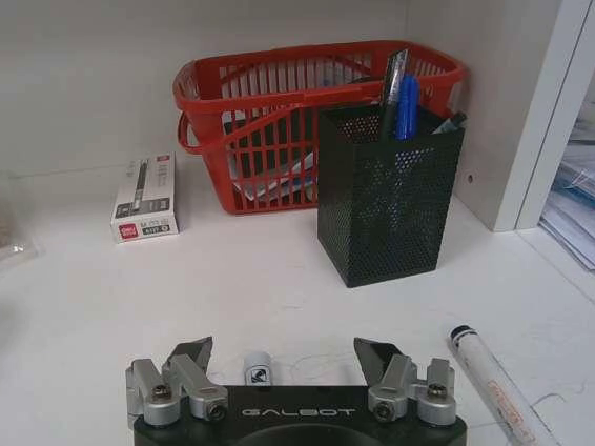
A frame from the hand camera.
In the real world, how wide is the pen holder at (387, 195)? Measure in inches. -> 3.8 in.
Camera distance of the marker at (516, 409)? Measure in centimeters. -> 20.5 cm.
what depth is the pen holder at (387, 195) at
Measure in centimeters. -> 26.7 cm.
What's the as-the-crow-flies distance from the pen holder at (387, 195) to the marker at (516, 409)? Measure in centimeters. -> 14.0 cm.
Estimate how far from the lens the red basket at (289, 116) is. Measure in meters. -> 0.324 m.
